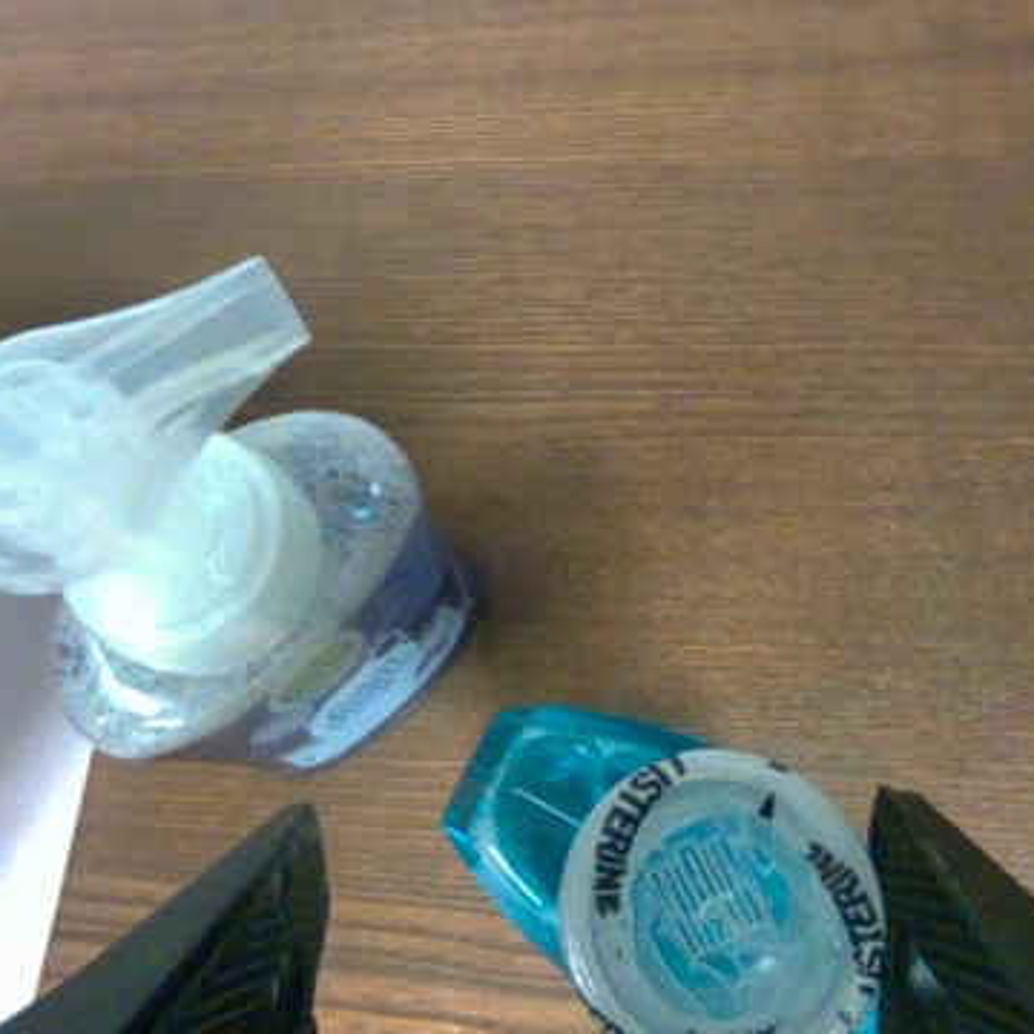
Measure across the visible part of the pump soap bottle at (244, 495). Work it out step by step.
True size ≈ 7.4 cm
Endpoints: (51, 635), (354, 416)
Apparent size = √((354 − 51)² + (635 − 416)²) = 374 px
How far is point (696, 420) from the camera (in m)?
0.294
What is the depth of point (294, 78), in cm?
35.0
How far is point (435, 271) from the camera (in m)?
0.318
